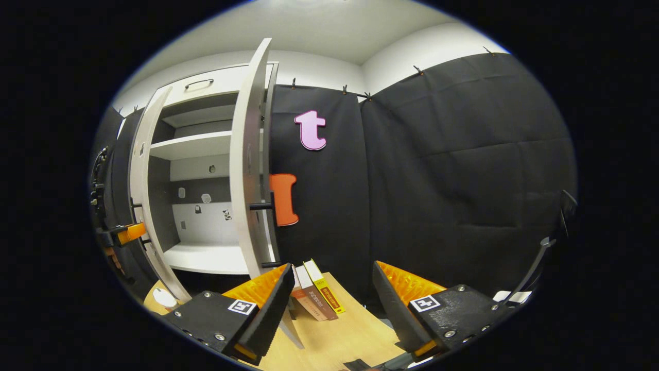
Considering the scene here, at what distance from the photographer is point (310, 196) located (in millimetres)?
1009

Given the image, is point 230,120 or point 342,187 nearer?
point 230,120

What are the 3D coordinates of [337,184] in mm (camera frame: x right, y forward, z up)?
(50, 1120, 41)

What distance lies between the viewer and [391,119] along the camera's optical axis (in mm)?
1031

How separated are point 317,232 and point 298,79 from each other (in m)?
1.465

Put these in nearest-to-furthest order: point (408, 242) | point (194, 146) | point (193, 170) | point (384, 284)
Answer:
point (384, 284) → point (194, 146) → point (193, 170) → point (408, 242)

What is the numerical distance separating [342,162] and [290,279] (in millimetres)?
1064

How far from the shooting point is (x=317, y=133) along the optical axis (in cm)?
103.8

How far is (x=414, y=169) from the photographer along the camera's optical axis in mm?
906

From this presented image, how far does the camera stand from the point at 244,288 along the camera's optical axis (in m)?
0.090

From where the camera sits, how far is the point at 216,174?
2.187 ft

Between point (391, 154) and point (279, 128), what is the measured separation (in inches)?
29.98

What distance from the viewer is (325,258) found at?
3.430 feet

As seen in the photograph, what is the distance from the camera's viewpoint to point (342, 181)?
1143mm

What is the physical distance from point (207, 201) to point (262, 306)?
0.804m

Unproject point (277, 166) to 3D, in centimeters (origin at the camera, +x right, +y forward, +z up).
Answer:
(-30.2, 89.4, 15.0)

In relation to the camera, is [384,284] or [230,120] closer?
[384,284]

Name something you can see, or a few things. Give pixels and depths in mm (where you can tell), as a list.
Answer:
- white floor board (206, 257): 490 mm
- wooden table (334, 340)
- small white bowl (165, 298)
- pale shoe cabinet (201, 82)
